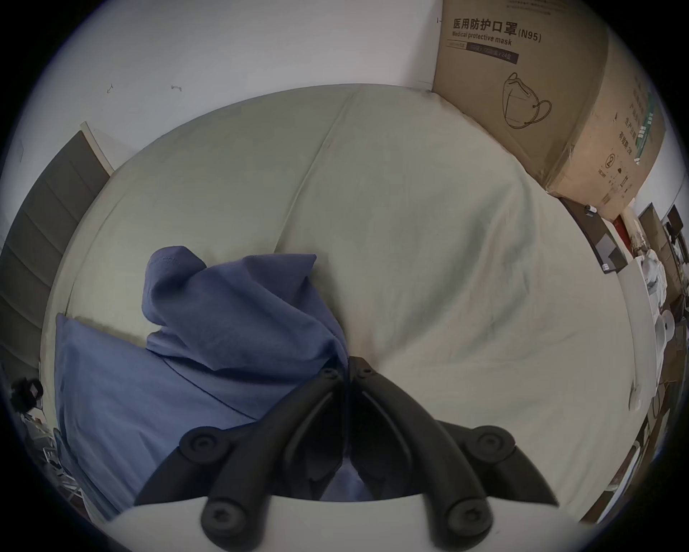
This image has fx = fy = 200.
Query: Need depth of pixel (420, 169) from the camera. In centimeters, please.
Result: 20.2 cm.
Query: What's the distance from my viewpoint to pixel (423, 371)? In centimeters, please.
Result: 10.9 cm.
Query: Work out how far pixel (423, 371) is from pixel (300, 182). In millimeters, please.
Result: 198 mm.
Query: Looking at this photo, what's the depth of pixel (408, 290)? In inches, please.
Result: 5.3 in.
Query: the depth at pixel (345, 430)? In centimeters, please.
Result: 8.0 cm.
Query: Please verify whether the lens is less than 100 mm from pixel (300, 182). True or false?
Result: False.
